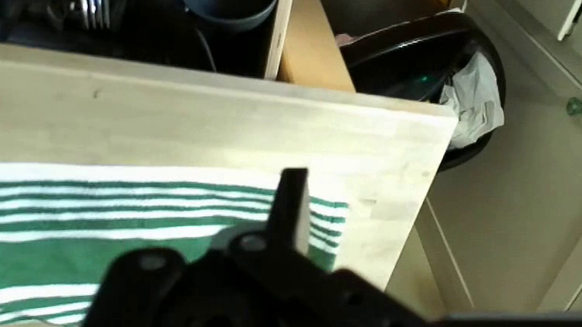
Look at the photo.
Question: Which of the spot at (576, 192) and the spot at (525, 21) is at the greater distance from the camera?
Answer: The spot at (525, 21)

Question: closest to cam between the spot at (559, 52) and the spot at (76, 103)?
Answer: The spot at (76, 103)

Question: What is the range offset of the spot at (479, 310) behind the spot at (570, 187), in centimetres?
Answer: 25.2cm

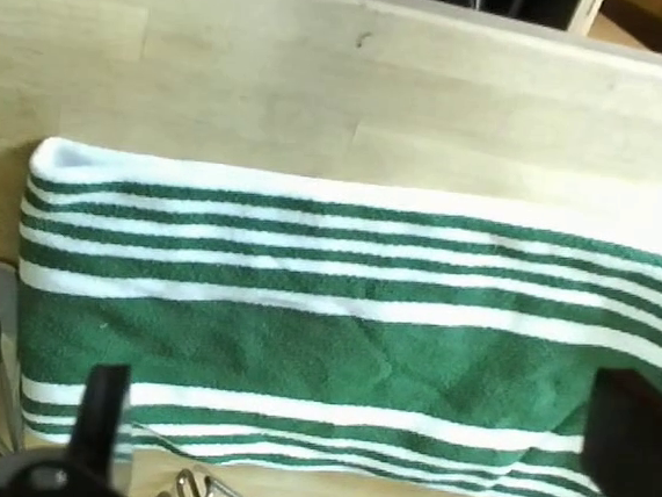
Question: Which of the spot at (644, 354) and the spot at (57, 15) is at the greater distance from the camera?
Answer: The spot at (644, 354)

